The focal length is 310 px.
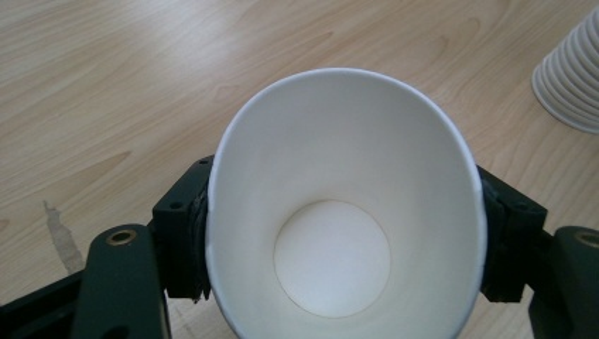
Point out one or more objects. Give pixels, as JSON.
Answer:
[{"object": "cup", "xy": [339, 175]}]

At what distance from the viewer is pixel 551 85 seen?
21.5 cm

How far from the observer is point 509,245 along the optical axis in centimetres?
6.9

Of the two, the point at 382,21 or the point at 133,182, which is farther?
the point at 382,21

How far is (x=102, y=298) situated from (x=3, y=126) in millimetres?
218

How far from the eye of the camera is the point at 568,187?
7.64 inches

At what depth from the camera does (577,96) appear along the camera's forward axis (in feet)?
0.662

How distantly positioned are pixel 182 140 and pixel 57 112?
8.9 centimetres

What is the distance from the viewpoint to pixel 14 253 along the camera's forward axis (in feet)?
0.527

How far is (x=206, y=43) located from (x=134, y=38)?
0.182 feet

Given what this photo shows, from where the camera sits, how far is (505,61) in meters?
0.242

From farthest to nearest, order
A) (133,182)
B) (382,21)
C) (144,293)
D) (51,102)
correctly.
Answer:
(382,21) → (51,102) → (133,182) → (144,293)

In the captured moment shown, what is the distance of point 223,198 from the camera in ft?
0.262

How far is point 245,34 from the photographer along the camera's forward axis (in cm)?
24.2

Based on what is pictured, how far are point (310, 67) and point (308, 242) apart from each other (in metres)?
0.146

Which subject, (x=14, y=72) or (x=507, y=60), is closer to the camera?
(x=14, y=72)

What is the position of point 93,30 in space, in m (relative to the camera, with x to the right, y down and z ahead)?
(-0.160, -0.109, 0.237)

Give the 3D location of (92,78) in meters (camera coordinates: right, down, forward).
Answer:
(-0.147, -0.065, 0.216)
